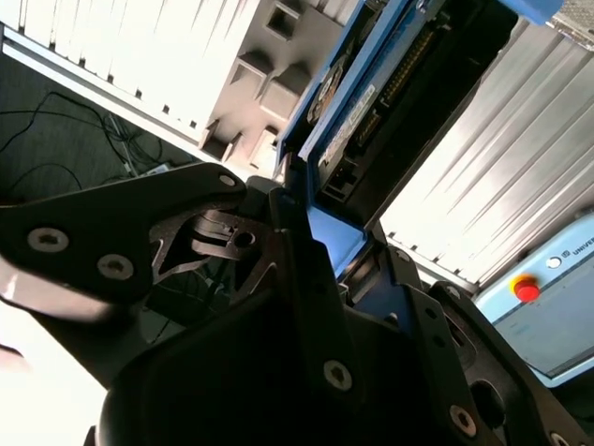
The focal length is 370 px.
Q1. Which is farther out, the light-blue box at 558,326 or the surface at 512,406? Reply in plain English.
A1. Ranking the light-blue box at 558,326 and the surface at 512,406 by depth, the farther comes out as the light-blue box at 558,326.

Q2. I want the one farther from the camera, the surface at 494,407 or the disk at 399,101. Reply in plain English.
A2. Of the pair the surface at 494,407 and the disk at 399,101, the one farther out is the disk at 399,101.

Q3. Estimate the distance between the camera and the surface at 110,141. Reply in plain English.
A3. The surface at 110,141 lies at roughly 1.412 m from the camera.

Q4. How far away does the surface at 333,376 sit from the point where this was shot? Reply in plain English.
A4. From where the picture was taken, the surface at 333,376 is about 0.067 m away.

Q5. Which sits further from the lens, the surface at 551,93 or the surface at 422,251? Reply in plain English.
A5. In this photo, of the surface at 422,251 and the surface at 551,93, the more distant one is the surface at 422,251.

Q6. Compute the depth of the surface at 544,185 in camera coordinates. Reply in plain English.
A6. The picture puts the surface at 544,185 at a depth of 0.478 m.

Q7. Estimate the real-world distance between the disk at 399,101 and the light-blue box at 558,326. Reply in plain English.
A7. The distance from the disk at 399,101 to the light-blue box at 558,326 is 0.595 m.

